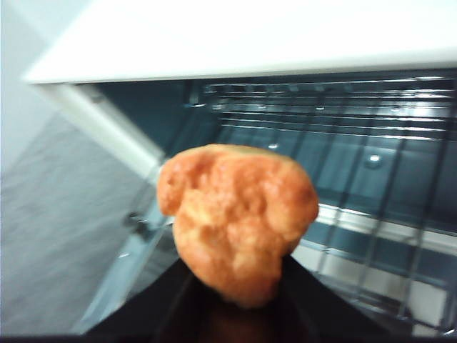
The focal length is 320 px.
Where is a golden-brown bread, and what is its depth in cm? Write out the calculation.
Position in the image: (241, 201)
Endpoints: (160, 176), (294, 248)
Size in pixels = √((294 - 160)² + (248 - 176)²) = 152 px
True size ≈ 4.3 cm
Depth = focal length · true size / size in pixels = 320 · 4.3 / 152 = 9.1 cm
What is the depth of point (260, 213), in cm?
8.7
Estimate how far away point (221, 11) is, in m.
0.145
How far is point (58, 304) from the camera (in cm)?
38.3
